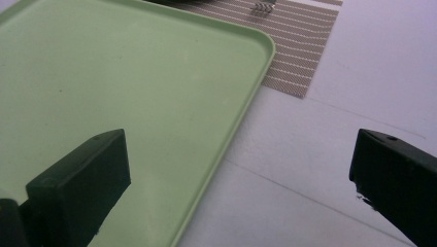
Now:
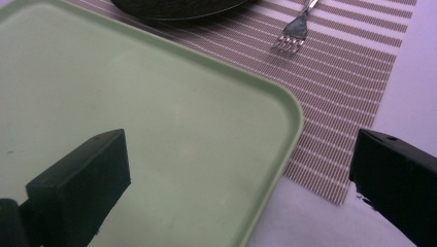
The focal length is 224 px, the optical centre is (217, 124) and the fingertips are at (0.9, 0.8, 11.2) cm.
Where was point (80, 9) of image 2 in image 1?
out of view
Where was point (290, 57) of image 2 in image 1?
[265, 16]
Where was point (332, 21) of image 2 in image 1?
out of view
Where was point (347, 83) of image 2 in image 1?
[306, 30]
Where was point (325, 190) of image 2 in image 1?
[292, 90]
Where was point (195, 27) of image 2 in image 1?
[191, 1]
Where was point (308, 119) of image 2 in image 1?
[279, 53]
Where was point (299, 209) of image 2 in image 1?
[276, 102]
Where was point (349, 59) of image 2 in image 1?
[307, 15]
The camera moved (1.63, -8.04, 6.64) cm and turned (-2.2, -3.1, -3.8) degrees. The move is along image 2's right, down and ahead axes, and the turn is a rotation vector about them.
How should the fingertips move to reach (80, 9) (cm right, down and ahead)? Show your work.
Match in image 1: out of view, so can't triangulate
Depth by eye ~ 26.3 cm
Right of the camera ~ -16.2 cm
Down from the camera ~ -13.6 cm
From the fingertips = (right, down, depth) - fingertips = (-16.2, -13.6, 26.3) - (0.9, 0.8, 11.2) = (-17.1, -14.4, 15.1) cm
Between the fingers? no
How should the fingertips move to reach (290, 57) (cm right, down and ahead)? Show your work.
Match in image 1: (265, 16)
Lens distortion: small
Corrected for the turn = (265, 16) rotated by (2.2, 3.1, 3.8) degrees = (287, 8)
Parallax in y = 8 - 57 = -49 px
Pixels from centre = 8 - 124 = -116 px
Depth = (focal length * move down - pixels from centre * move ahead) / parallax = (224 * (-8.04) - (-116) * 6.64) / (-49) = (-1800.96 - (-770.24)) / (-49) = -1030.72 / (-49) = 21.0 cm
Right of the camera = (x - centre x) * depth / focal length = (290 - 217) * 21.0 / 224 = 6.8 cm
Down from the camera = (y - centre y) * depth / focal length = (57 - 124) * 21.0 / 224 = -6.3 cm
From the fingertips = (right, down, depth) - fingertips = (6.8, -6.3, 21.0) - (0.9, 0.8, 11.2) = (5.9, -7.1, 9.8) cm
Between the fingers? no
